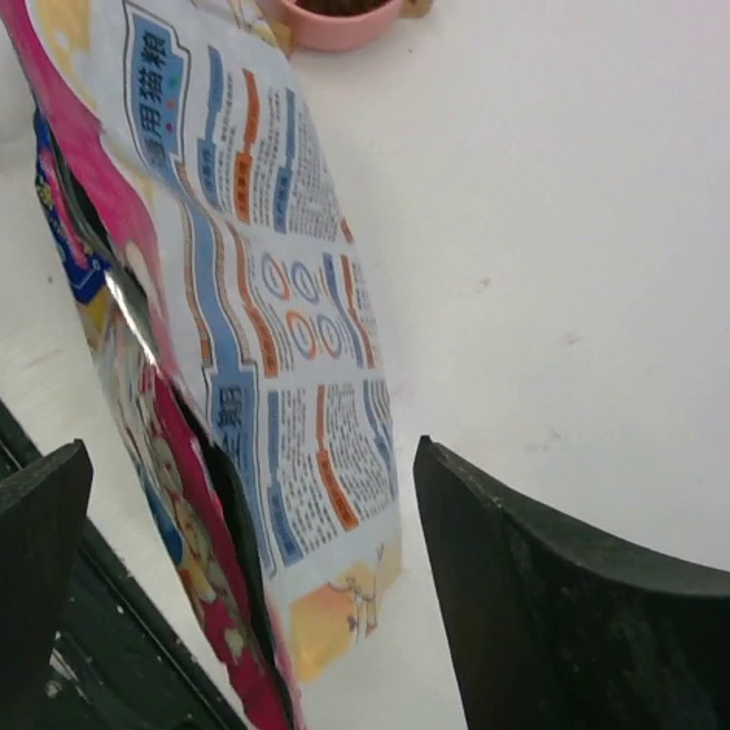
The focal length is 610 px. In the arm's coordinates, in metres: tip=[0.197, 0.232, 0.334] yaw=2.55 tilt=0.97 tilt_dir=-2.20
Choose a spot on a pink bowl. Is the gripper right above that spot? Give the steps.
Pink bowl: at (314, 31)
Going straight down, the gripper lands at: (247, 439)
Offset right in the picture ~ 0.050 m
Offset up in the picture ~ 0.305 m
Picture right, in the arm's axes = (cos(yaw), sin(yaw)) = (cos(2.55), sin(2.55)) = (-0.830, 0.558)
Picture up, in the arm's axes = (-sin(yaw), cos(yaw)) = (-0.558, -0.830)
Move = offset right * picture right + offset up * picture up = 0.050 * (-0.830, 0.558) + 0.305 * (-0.558, -0.830) = (-0.212, -0.225) m
Goal = tip + move = (0.197, 0.232) + (-0.212, -0.225) = (-0.015, 0.007) m
Length of the move = sqrt((-0.212)**2 + (-0.225)**2) = 0.309 m
Lined up (within 0.02 m)? 0.309 >= 0.02, so no
